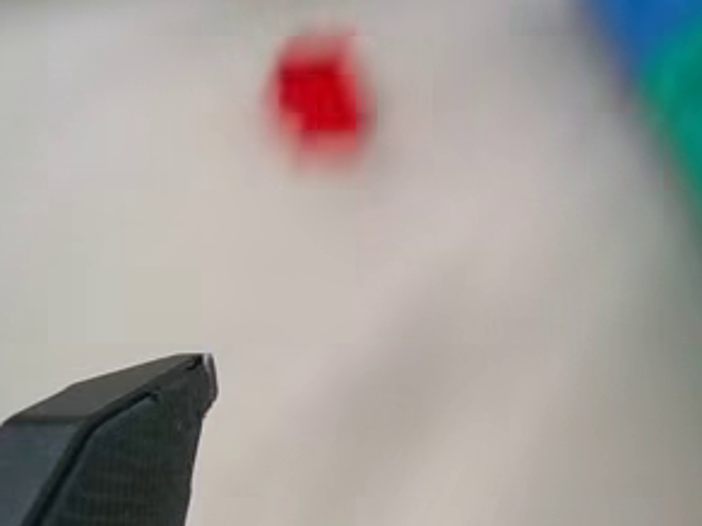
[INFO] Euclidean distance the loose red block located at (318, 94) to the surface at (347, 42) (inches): 1.8
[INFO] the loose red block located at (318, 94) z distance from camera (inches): 10.9
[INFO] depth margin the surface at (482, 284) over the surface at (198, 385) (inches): 5.9
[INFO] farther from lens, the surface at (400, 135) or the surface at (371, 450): surface at (400, 135)
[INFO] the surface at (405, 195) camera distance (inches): 10.8
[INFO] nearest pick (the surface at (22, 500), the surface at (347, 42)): surface at (22, 500)
